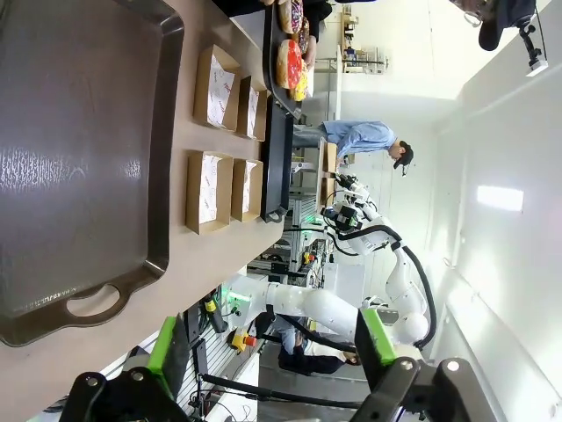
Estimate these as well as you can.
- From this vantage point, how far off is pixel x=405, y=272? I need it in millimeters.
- 1089 mm
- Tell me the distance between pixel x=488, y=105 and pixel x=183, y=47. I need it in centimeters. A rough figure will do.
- 370 cm
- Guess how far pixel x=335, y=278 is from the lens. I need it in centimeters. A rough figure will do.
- 307 cm
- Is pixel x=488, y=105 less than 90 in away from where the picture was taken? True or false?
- False
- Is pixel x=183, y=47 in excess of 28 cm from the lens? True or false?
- True
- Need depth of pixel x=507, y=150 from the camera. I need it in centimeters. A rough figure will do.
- 256 cm
